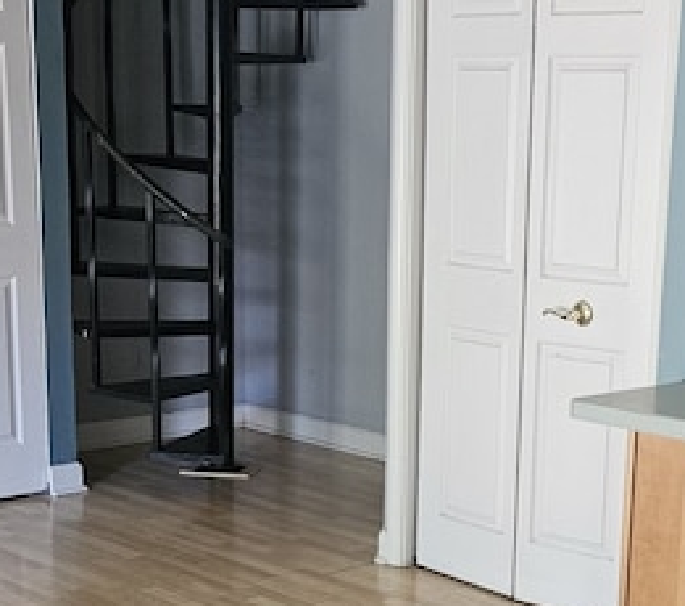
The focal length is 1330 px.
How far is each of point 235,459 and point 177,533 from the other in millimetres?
946

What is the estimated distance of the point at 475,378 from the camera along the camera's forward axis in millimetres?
4187

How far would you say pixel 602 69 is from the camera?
3738 millimetres

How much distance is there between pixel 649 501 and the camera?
2.57 m

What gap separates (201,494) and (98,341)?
0.78m

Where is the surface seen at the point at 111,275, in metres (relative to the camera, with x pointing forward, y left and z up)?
(5.47, 0.91, 0.11)

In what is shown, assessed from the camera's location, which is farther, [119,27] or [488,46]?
[119,27]

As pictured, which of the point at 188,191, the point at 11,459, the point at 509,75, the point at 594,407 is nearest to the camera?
the point at 594,407

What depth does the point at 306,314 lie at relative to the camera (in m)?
6.19

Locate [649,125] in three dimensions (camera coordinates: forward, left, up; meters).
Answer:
(3.64, -0.86, 0.50)

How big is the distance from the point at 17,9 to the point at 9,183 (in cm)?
63

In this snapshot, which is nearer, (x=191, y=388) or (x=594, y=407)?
(x=594, y=407)

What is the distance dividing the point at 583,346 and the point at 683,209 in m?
1.26

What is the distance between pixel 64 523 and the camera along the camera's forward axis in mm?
4999

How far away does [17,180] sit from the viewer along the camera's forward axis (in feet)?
16.8

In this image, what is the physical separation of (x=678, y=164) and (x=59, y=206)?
314cm

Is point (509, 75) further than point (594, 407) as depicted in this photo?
Yes

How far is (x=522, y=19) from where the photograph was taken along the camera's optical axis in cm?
392

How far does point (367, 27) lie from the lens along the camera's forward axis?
572 cm

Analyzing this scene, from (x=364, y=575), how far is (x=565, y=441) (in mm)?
879

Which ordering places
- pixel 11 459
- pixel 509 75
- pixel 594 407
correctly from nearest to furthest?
pixel 594 407, pixel 509 75, pixel 11 459

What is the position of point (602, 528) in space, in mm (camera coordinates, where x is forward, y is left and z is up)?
(3882, -772, -673)

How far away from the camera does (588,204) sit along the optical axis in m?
3.82
